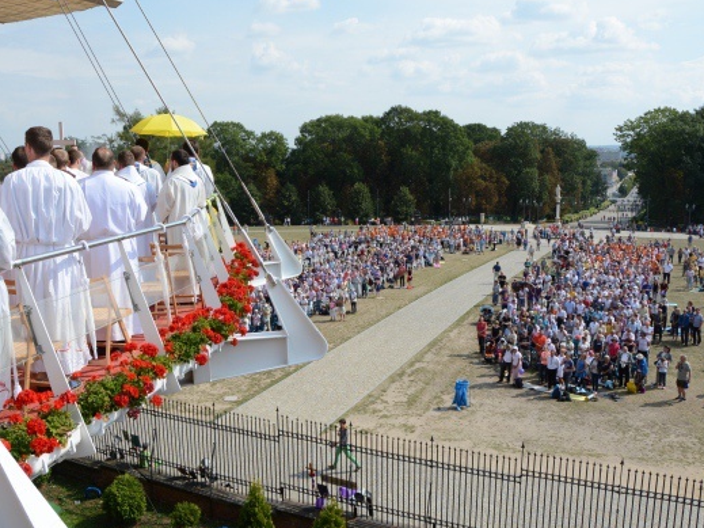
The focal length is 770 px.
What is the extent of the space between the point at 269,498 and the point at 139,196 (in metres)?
9.71

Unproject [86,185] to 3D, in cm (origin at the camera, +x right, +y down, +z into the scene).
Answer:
(-269, -80, 766)

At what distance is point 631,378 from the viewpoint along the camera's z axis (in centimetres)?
2382

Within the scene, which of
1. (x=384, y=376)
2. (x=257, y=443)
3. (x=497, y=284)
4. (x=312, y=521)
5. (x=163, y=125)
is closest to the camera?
(x=163, y=125)

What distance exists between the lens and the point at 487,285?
41.4 meters

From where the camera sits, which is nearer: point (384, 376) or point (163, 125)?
point (163, 125)

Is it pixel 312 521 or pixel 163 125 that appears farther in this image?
pixel 312 521

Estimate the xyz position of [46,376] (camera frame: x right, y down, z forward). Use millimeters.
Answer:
(-2342, 864, 5799)

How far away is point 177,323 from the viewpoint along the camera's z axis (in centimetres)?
762

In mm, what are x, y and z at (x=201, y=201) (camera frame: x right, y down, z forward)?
(-1910, -791, 9658)

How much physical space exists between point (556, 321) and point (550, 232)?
3443cm

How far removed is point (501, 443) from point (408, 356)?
850 centimetres

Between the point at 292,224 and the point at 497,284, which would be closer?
the point at 497,284

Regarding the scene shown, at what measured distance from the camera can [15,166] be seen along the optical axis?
7499 mm

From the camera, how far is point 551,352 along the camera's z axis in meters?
23.4

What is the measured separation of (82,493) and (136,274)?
12651 millimetres

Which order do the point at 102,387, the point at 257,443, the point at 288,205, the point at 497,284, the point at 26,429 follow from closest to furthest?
the point at 26,429, the point at 102,387, the point at 257,443, the point at 497,284, the point at 288,205

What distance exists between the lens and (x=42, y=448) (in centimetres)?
493

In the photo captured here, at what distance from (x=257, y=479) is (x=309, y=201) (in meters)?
64.0

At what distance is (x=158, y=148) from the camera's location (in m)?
42.1

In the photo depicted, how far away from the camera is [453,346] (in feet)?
93.6

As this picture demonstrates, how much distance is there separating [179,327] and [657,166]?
76.2m

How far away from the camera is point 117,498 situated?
51.7ft
